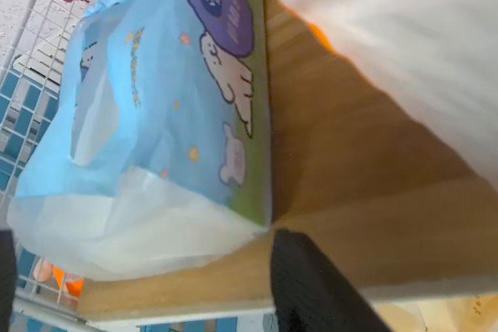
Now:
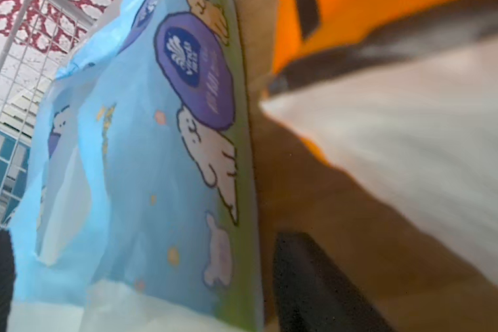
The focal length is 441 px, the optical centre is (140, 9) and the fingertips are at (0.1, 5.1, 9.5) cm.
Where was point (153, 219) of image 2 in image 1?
[177, 121]
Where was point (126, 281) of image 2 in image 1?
[153, 170]
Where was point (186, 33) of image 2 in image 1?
out of view
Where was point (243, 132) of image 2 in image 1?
[261, 62]
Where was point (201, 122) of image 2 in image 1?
[221, 48]
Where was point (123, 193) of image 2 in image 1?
[150, 100]
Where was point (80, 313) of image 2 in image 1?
[110, 201]
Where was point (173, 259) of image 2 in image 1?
[193, 156]
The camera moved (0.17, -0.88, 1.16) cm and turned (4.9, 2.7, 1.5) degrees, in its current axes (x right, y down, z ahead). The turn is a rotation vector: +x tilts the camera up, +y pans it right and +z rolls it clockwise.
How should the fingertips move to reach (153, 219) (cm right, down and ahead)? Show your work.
Same point in image 1: (177, 121)
Lens distortion: small, but non-square pixels can throw off triangulation
Depth ≈ 10.9 cm
Right of the camera ≈ 0.3 cm
Down from the camera ≈ 4.8 cm
Offset = (right, down, depth) − fingertips = (0.3, 4.8, 10.9) − (0.1, 5.1, 9.5) = (0.2, -0.3, 1.4) cm
Between the fingers? maybe
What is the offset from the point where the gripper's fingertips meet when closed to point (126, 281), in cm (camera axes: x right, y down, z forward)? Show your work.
Same point in image 1: (153, 170)
Lens distortion: small
With the camera's turn undone = (153, 170) rotated by (-4.9, -2.7, -1.5) degrees = (137, 214)
Shift in y = 214 − 281 = -67 px
Pixels from centre = 214 − 9 = 205 px
Depth = (focal length × move down − pixels from centre × move ahead) ÷ shift = (441 × (-0.88) − 205 × 1.16) ÷ (-67) = (-388.08 − 237.8) ÷ (-67) = -625.88 ÷ (-67) = 9.3 cm
Right of the camera ≈ -0.3 cm
Down from the camera ≈ 5.4 cm
Offset = (right, down, depth) − fingertips = (-0.3, 5.4, 9.3) − (0.1, 5.1, 9.5) = (-0.4, 0.3, -0.2) cm
Between the fingers? yes
